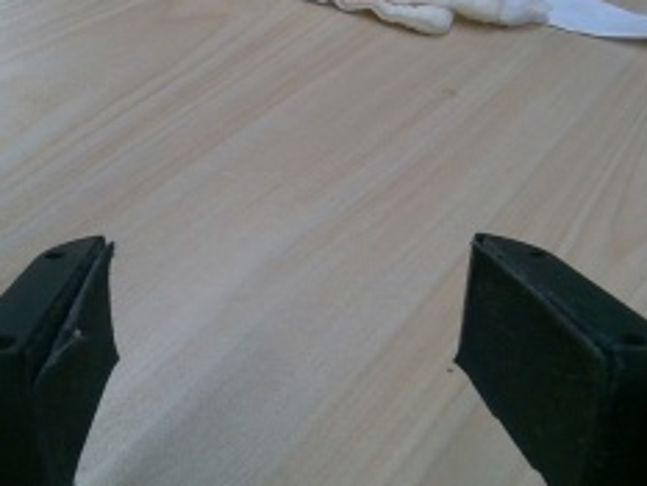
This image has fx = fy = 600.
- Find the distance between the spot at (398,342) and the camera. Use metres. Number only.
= 0.174
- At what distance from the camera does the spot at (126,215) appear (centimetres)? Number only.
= 17.4
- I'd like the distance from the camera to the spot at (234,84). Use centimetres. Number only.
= 21.7
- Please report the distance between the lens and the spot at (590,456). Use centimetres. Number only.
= 7.6
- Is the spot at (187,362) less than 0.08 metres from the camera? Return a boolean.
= false
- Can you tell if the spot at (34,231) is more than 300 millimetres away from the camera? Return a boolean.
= false
